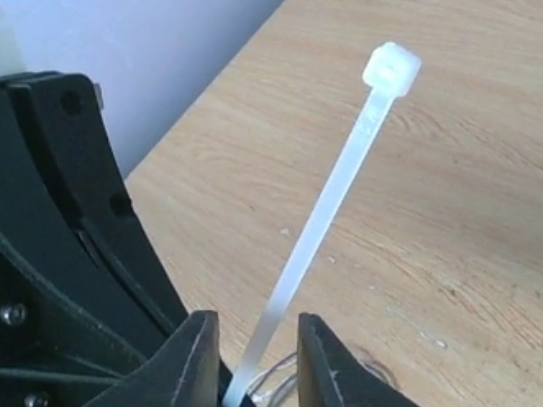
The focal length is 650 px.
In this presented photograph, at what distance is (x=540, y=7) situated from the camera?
0.594 meters

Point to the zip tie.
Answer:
(322,222)

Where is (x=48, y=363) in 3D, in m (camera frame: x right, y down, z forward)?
(-0.062, 0.044, 0.176)

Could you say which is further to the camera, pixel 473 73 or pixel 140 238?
pixel 473 73

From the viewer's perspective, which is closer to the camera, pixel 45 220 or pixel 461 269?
pixel 45 220

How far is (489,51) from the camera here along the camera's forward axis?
1.956 ft

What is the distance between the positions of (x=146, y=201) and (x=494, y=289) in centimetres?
43.8

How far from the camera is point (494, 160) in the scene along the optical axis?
1.700 feet

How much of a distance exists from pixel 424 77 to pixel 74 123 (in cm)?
49.2

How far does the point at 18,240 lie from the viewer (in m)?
0.163

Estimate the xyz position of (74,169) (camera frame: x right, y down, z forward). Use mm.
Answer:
(-55, -9, 182)

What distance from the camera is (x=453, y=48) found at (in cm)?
62.5

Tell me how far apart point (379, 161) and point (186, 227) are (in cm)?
22.2

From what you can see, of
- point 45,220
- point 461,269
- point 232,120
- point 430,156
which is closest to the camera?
point 45,220

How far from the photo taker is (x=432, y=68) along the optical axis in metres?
0.627

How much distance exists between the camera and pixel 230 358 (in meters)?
0.542

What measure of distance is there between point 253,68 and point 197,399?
72.7cm

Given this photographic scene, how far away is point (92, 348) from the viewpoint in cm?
17.1
